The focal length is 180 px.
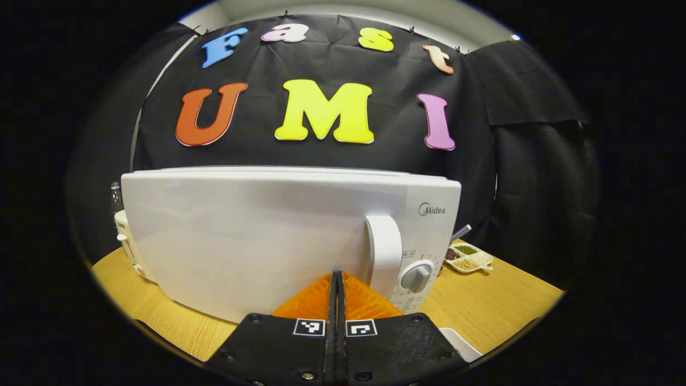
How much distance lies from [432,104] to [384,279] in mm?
831

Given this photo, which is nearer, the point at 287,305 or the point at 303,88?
the point at 287,305

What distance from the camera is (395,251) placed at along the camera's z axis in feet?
0.397

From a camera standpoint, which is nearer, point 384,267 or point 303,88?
point 384,267

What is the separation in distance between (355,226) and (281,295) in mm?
109

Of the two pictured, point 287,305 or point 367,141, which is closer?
point 287,305

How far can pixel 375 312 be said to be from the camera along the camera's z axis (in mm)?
80

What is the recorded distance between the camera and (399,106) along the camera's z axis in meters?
0.629

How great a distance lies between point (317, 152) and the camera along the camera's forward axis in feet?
1.959

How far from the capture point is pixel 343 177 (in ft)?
0.433

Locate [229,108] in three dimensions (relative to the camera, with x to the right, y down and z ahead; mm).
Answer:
(-430, -366, 506)

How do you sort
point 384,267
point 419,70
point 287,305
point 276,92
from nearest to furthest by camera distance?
1. point 287,305
2. point 384,267
3. point 276,92
4. point 419,70

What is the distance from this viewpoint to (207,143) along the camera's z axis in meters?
0.499

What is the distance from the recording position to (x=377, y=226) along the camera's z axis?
0.430ft

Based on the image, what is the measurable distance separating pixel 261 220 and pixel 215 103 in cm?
71.6

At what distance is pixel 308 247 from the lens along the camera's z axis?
0.444ft

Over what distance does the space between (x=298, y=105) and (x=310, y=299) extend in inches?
25.96

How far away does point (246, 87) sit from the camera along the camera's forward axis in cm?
51.5

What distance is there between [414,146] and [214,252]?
71.5cm

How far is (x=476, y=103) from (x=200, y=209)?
1200mm

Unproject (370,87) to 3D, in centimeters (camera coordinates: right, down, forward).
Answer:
(11.2, -48.7, 60.3)

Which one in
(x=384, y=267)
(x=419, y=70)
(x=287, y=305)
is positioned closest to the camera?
(x=287, y=305)

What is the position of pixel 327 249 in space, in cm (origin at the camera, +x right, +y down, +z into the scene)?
(-1.3, 5.3, 13.8)
